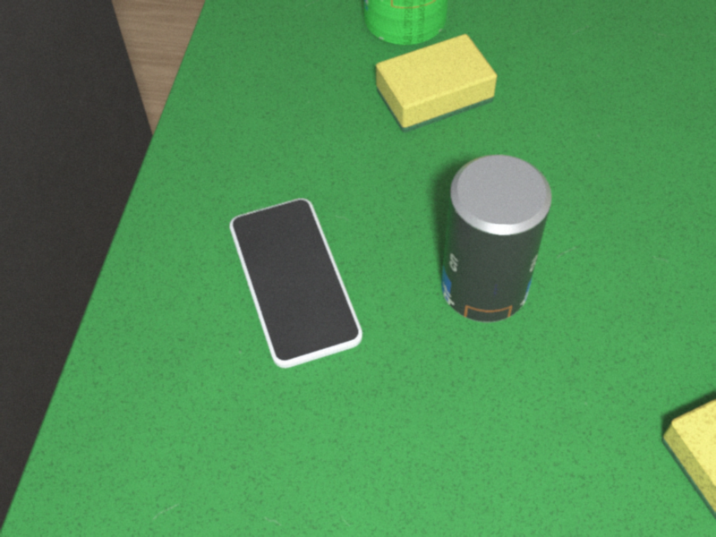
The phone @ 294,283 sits 710 mm from the camera.
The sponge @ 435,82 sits 787 mm from the camera.
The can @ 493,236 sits 601 mm from the camera.
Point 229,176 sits 779 mm from the camera.
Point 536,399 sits 663 mm from the camera.
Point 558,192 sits 763 mm from the camera.
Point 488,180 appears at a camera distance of 617 mm.
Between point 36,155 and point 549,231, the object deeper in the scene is point 36,155.
